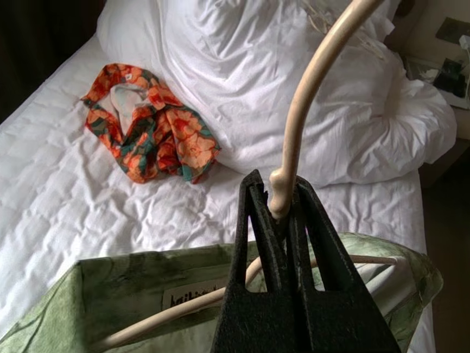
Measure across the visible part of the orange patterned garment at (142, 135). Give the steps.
Real size ~ 23.4 cm
Edges: (117, 163), (177, 98)
Size in pixels = sqrt((177 - 117)**2 + (163 - 98)**2) = 88 px
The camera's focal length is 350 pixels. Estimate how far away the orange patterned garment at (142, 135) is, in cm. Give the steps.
Depth = focal length * real size / size in pixels = 350 * 23.4 / 88 = 93.1 cm
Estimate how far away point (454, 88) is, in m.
1.492
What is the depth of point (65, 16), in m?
1.749
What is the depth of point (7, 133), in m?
0.900
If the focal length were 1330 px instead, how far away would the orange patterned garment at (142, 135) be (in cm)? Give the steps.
Depth = focal length * real size / size in pixels = 1330 * 23.4 / 88 = 353.7 cm
